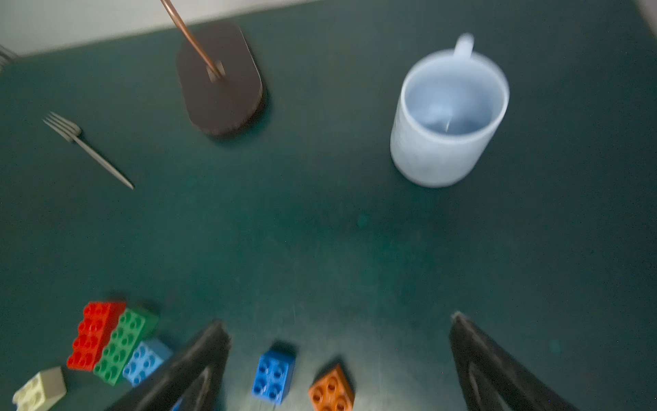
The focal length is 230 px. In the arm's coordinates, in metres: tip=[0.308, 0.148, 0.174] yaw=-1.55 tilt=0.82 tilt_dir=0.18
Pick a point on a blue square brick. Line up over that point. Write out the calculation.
Blue square brick: pixel (272, 380)
Where the gripper would land: (357, 308)
Offset right in the picture: about -0.083 m
Offset up in the picture: about -0.060 m
Picture right, in the arm's axes = (cos(yaw), sin(yaw)) = (cos(-1.55), sin(-1.55)) = (0.021, -1.000)
Picture up, in the arm's axes = (-sin(yaw), cos(yaw)) = (1.000, 0.021)
Move = offset right * picture right + offset up * picture up = -0.083 * (0.021, -1.000) + (-0.060) * (1.000, 0.021) = (-0.062, 0.082) m
Goal = tip + move = (0.308, 0.148) + (-0.062, 0.082) = (0.246, 0.230) m
Distance to move = sqrt((-0.062)^2 + 0.082^2) = 0.103 m
Lined up to begin with (within 0.02 m)? 0.103 >= 0.02, so no
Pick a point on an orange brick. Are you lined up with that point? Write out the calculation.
Orange brick: pixel (329, 393)
Where the gripper would land: (357, 308)
Offset right in the picture: about -0.028 m
Offset up in the picture: about -0.069 m
Picture right, in the arm's axes = (cos(yaw), sin(yaw)) = (cos(-1.55), sin(-1.55)) = (0.021, -1.000)
Picture up, in the arm's axes = (-sin(yaw), cos(yaw)) = (1.000, 0.021)
Move = offset right * picture right + offset up * picture up = -0.028 * (0.021, -1.000) + (-0.069) * (1.000, 0.021) = (-0.070, 0.027) m
Goal = tip + move = (0.308, 0.148) + (-0.070, 0.027) = (0.238, 0.175) m
Distance to move = sqrt((-0.070)^2 + 0.027^2) = 0.075 m
Lined up (within 0.02 m)? 0.075 >= 0.02, so no
